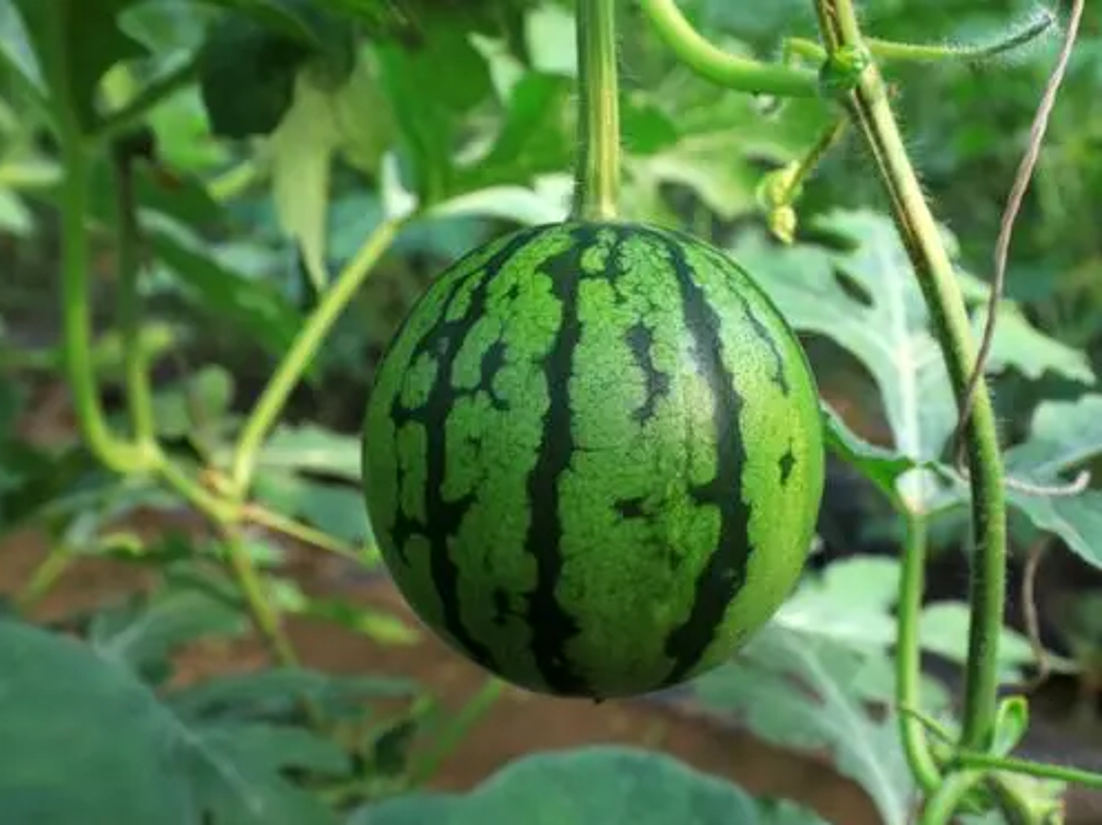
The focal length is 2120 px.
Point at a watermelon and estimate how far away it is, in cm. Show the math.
Pixel: (593, 457)
Opposite edges: (584, 222), (601, 697)
Apparent span = sqrt((601 - 584)^2 + (697 - 222)^2) = 475 px
Actual span: about 13.3 cm
Distance = focal length * actual span / apparent span = 2120 * 13.3 / 475 = 59.4 cm
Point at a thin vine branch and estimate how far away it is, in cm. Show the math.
Pixel: (129, 289)
Opposite edges: (125, 138), (140, 446)
Apparent span = sqrt((140 - 125)^2 + (446 - 138)^2) = 308 px
Actual span: about 12.9 cm
Distance = focal length * actual span / apparent span = 2120 * 12.9 / 308 = 88.8 cm
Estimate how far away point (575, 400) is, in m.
0.584
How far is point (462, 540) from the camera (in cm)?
59.3
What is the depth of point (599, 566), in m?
0.587
